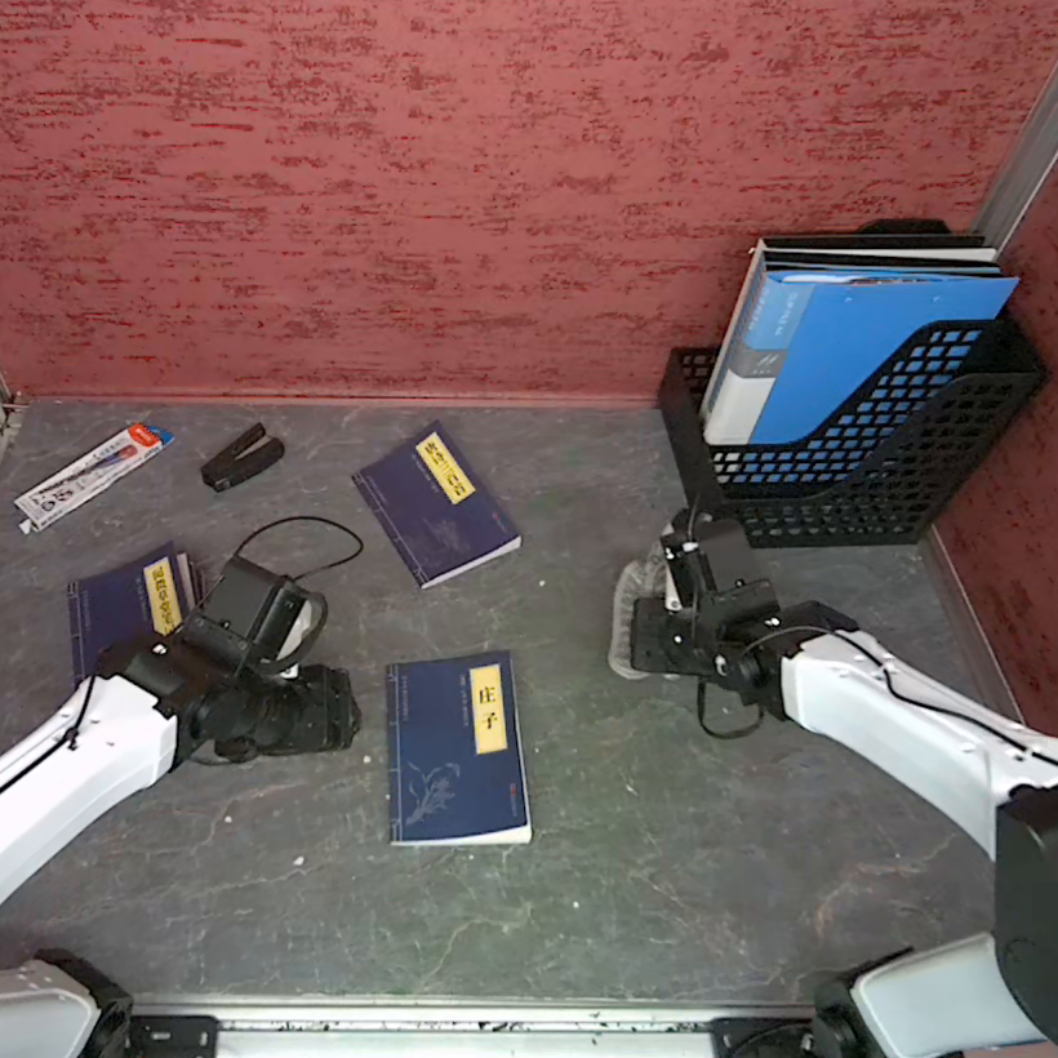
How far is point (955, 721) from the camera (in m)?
0.527
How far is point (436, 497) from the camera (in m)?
1.119
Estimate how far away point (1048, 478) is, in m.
0.983
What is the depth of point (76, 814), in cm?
51.8
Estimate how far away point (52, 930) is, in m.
0.826
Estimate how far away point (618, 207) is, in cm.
103.1
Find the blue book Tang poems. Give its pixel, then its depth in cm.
(438, 510), 111.2 cm
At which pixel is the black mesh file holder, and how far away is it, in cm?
(907, 470), 100.0 cm
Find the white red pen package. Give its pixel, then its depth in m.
(129, 447), 1.165 m
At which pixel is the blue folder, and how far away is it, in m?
(805, 355), 0.972 m
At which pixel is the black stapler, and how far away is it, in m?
(258, 449), 1.159 m
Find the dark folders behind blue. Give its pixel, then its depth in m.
(878, 243), 1.071 m
